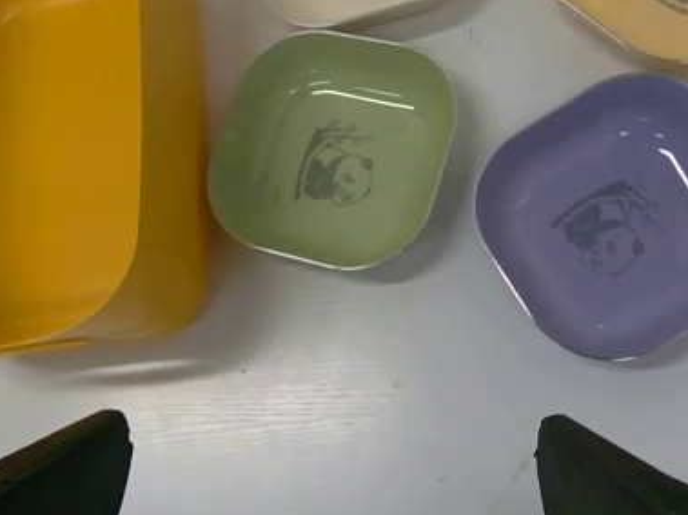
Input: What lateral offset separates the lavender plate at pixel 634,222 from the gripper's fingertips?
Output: Right 16.5 centimetres.
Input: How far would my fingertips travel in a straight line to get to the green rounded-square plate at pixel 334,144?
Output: About 34.3 centimetres.
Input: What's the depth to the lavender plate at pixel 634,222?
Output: About 41.3 centimetres.
